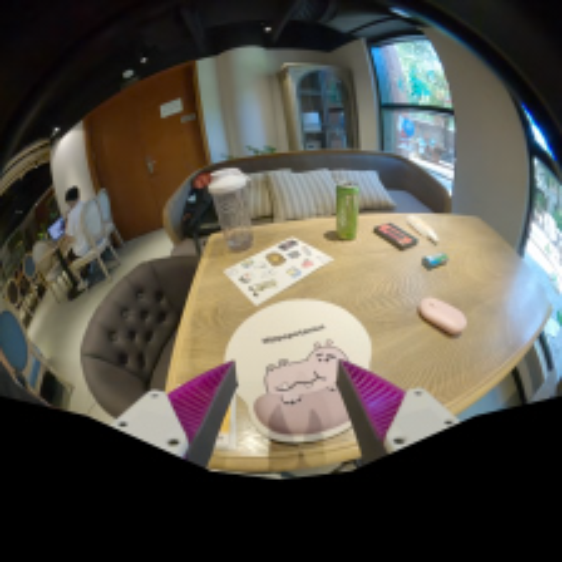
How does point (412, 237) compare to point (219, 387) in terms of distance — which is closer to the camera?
point (219, 387)

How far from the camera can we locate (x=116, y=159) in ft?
6.831

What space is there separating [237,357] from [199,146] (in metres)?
3.014

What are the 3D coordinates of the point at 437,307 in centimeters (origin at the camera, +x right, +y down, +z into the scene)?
(29.4, 5.1, 33.3)

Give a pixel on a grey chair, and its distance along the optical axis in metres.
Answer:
(126, 322), 0.565 metres

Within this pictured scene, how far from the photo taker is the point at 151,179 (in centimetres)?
245.4

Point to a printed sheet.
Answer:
(274,267)

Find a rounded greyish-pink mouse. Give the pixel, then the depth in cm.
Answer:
(442,317), 31.2 cm

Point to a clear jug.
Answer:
(232, 206)

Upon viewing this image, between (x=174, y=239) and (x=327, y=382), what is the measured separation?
1.226 m

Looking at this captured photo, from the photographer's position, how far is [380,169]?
1.398m

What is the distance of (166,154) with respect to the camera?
7.626 feet

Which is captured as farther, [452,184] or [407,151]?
[407,151]

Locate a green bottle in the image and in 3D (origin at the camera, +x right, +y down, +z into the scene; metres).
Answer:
[347, 209], at (0.164, -0.176, 0.508)

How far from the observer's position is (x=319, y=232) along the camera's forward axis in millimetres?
614

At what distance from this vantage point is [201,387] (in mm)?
111

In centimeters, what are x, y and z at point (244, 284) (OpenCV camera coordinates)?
(-8.0, 0.9, 47.2)

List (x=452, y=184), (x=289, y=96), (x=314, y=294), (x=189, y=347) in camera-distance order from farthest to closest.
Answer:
(x=289, y=96) > (x=452, y=184) > (x=314, y=294) > (x=189, y=347)

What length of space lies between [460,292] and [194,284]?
62.3cm

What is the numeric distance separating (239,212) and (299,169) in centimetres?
117.1

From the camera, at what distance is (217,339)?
1.196 ft

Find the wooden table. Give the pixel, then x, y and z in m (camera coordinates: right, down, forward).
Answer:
(402, 277), at (0.265, -0.007, 0.429)

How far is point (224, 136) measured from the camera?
235.1 cm
